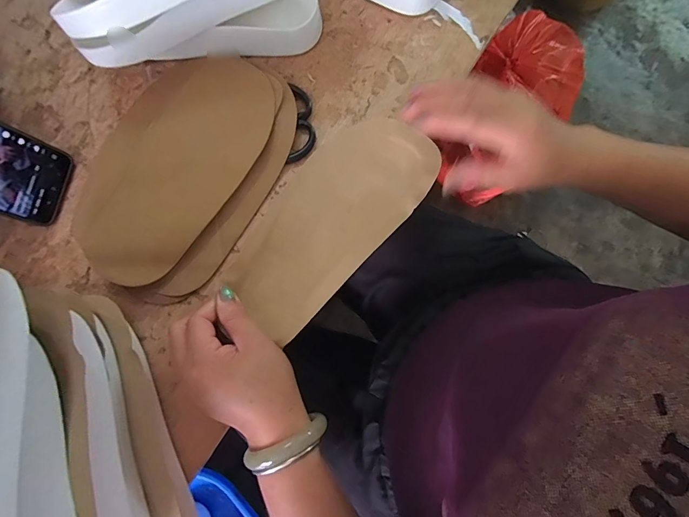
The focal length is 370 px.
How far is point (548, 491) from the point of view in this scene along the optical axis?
0.171 meters

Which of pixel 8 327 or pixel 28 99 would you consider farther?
pixel 28 99

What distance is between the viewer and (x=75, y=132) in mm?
394

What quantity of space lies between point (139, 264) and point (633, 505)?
14.77 inches

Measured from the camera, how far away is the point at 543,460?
0.594 ft

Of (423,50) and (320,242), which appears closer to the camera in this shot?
(320,242)

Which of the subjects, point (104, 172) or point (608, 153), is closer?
point (608, 153)

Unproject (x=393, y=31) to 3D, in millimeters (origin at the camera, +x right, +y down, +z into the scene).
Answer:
(54, -250, 410)

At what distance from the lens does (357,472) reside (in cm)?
44.3

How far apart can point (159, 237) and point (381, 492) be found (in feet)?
1.153

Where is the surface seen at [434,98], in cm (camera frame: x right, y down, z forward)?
(7.3, -12.9, 30.1)

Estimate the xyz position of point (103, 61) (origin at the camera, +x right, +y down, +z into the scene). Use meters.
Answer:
(-0.233, -0.190, 0.359)

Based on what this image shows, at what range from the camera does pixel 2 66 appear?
0.412 meters

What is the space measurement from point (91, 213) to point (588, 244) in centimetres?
120.2

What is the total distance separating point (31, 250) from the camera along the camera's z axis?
36.8 centimetres

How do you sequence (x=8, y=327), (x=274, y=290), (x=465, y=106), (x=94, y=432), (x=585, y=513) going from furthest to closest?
(x=274, y=290) → (x=465, y=106) → (x=94, y=432) → (x=8, y=327) → (x=585, y=513)

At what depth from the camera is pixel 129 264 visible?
34.4cm

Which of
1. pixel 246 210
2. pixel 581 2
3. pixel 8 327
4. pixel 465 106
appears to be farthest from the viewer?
pixel 581 2

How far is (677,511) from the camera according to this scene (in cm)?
14.5

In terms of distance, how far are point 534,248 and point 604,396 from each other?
333 mm

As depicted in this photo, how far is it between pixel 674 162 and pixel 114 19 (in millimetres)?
495

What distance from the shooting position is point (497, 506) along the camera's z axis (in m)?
0.179

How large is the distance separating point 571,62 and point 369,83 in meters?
0.822
